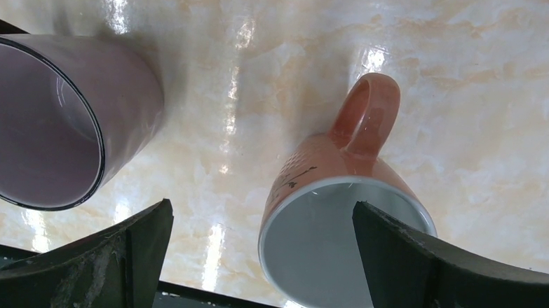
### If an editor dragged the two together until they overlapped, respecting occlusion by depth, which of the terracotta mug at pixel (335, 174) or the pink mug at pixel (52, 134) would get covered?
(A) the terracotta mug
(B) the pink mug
B

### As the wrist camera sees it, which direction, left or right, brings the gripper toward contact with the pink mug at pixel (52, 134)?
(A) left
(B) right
A

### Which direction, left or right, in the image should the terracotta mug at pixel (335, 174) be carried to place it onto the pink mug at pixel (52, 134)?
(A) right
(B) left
B

